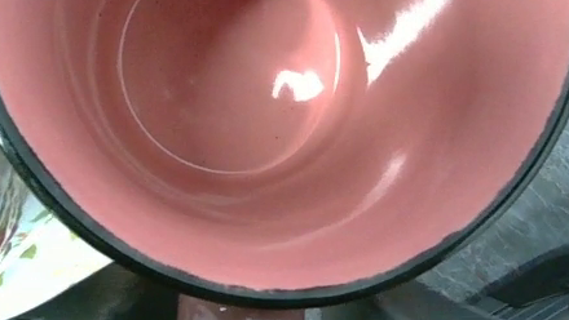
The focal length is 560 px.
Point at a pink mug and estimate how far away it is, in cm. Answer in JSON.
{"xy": [277, 23], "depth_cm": 13.8}
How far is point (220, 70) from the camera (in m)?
0.14
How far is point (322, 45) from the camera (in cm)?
13.7
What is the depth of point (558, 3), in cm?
7.8
